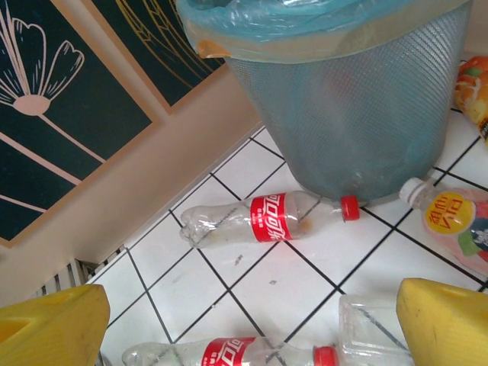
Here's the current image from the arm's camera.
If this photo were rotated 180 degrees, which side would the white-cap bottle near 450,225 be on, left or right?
Left

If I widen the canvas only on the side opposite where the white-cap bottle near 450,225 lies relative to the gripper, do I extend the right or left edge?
Left

